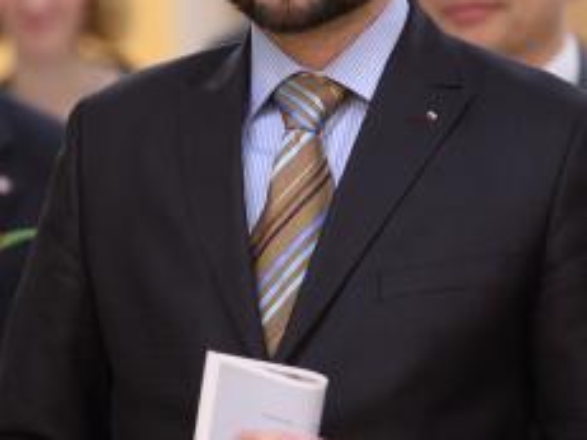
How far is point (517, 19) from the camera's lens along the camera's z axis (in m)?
6.32

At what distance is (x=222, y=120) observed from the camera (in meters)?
4.10

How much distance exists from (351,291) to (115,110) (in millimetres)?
464

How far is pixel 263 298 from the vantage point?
3.97 meters

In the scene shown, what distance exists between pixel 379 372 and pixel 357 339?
0.04m

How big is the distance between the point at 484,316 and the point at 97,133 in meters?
0.55

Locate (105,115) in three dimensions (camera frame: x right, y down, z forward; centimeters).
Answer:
(-21, -11, 422)

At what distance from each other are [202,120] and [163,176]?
0.08m

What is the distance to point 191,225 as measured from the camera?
13.1ft

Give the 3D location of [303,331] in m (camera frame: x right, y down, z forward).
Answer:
(0.01, 0.11, 3.86)

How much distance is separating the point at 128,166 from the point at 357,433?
456mm

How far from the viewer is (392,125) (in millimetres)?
3999

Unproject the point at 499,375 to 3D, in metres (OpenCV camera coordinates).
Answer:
(0.21, 0.16, 3.95)

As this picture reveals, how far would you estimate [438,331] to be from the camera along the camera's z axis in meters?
3.86

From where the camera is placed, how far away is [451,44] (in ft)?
13.7

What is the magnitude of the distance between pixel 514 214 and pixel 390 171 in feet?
0.45

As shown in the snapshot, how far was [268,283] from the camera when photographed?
398cm

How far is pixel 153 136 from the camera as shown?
413 centimetres
